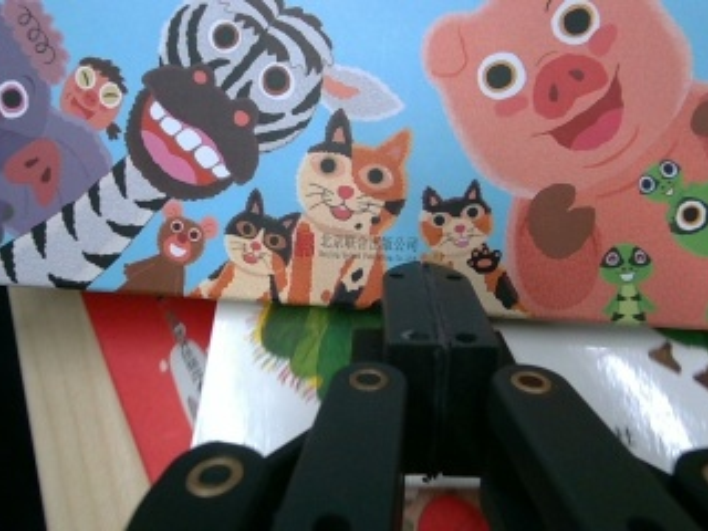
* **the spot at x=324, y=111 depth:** 9.3 cm
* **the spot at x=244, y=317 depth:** 11.6 cm
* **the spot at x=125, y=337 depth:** 14.0 cm
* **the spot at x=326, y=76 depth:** 9.1 cm
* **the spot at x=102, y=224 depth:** 10.3 cm
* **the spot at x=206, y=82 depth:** 9.4 cm
